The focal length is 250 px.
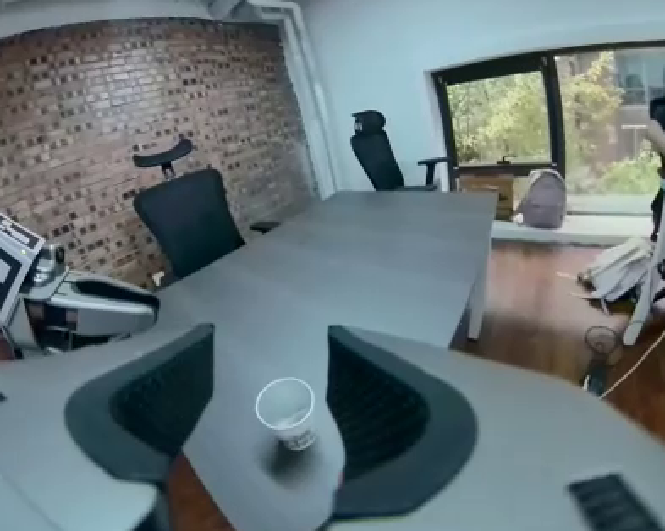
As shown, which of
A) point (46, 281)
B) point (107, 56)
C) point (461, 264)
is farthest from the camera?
point (107, 56)

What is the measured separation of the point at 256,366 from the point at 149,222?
3.306 ft

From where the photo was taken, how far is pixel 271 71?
6.439 ft

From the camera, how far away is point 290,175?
2.405 meters

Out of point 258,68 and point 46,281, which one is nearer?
point 46,281

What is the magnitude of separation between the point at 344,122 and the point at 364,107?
25.4 cm

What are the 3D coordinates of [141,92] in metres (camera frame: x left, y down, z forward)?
(1.301, -1.159, 1.165)

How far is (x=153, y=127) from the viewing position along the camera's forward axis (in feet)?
4.315

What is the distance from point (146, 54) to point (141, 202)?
4.120 feet

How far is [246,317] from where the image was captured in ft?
2.013

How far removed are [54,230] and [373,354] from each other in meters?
1.930

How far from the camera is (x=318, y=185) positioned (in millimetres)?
2741

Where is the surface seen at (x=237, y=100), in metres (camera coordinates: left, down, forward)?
(0.775, -1.397, 1.768)

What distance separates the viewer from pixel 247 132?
75.97 inches

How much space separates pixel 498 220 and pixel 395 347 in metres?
2.350

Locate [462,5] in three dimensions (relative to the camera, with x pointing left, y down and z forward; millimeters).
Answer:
(-1048, -1676, 1171)

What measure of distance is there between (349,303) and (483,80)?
212.9cm

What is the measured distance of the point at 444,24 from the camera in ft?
4.310

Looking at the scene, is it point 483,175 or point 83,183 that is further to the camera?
point 483,175

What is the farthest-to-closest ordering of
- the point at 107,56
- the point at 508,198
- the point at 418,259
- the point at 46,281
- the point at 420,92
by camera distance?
1. the point at 508,198
2. the point at 420,92
3. the point at 107,56
4. the point at 418,259
5. the point at 46,281

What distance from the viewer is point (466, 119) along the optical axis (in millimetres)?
1857

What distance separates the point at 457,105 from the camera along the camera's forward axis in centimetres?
182.0

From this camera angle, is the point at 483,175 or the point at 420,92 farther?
the point at 483,175
